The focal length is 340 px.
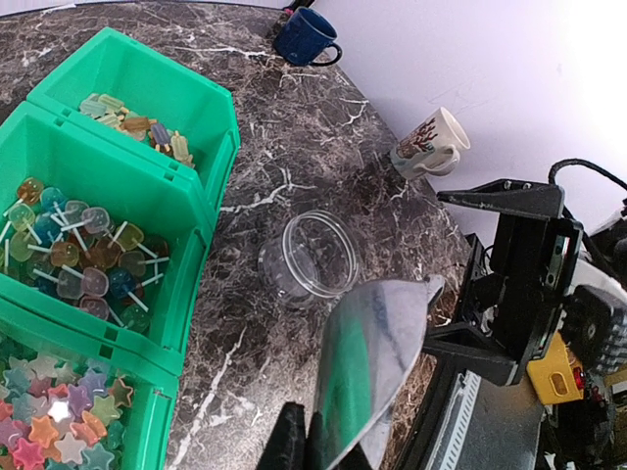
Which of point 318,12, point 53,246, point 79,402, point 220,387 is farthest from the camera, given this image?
point 318,12

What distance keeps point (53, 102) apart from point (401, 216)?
1.673 ft

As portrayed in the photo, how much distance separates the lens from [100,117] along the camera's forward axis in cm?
27.0

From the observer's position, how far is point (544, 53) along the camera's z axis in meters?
0.502

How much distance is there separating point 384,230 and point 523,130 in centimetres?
42.9

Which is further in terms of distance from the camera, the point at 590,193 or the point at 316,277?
the point at 590,193

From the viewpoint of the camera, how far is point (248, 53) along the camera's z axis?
488 mm

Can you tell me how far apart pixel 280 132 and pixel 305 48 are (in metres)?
0.206

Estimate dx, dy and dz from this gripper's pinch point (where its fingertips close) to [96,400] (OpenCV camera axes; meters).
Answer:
(-0.142, 0.056, 0.083)

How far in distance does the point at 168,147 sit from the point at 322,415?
29.9 cm

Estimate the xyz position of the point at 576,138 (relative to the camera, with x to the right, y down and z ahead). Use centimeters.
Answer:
(58.0, -20.9, 53.5)

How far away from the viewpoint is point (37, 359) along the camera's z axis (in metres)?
0.163

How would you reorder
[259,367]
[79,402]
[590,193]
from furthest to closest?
[590,193] → [259,367] → [79,402]

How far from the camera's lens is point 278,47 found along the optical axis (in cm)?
53.9

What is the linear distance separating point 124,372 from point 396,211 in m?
0.482

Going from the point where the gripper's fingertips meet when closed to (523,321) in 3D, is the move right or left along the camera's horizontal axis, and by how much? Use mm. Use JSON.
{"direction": "right", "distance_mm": 144}

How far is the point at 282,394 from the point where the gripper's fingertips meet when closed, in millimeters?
212

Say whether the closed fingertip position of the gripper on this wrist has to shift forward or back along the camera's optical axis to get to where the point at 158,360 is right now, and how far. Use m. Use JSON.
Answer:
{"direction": "forward", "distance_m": 0.085}

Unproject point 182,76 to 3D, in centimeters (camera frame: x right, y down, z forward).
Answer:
(-11.2, -14.6, 27.0)

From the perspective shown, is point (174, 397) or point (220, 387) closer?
point (174, 397)

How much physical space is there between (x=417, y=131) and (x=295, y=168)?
0.284 meters

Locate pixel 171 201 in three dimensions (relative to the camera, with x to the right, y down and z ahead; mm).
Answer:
(-95, -25, 227)

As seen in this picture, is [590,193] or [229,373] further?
[590,193]

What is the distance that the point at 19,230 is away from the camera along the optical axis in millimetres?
186

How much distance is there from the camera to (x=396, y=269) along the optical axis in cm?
47.9

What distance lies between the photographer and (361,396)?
0.071 m

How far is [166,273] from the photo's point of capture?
0.249 m
